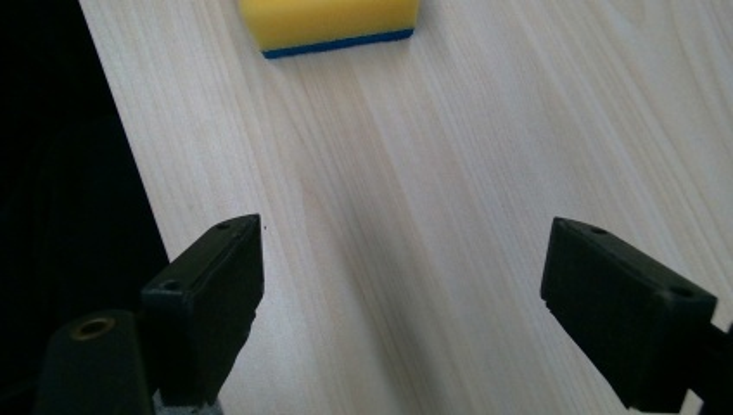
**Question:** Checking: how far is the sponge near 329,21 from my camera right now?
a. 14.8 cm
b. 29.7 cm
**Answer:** a

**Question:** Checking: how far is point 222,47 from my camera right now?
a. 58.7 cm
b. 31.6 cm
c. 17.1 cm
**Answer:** c

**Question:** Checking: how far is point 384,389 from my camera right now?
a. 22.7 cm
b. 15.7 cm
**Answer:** b

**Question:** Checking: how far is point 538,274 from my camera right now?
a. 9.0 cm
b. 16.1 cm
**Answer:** b

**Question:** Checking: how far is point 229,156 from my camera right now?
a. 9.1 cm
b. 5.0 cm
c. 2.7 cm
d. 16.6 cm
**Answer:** d

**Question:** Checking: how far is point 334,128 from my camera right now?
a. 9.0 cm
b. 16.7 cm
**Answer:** b

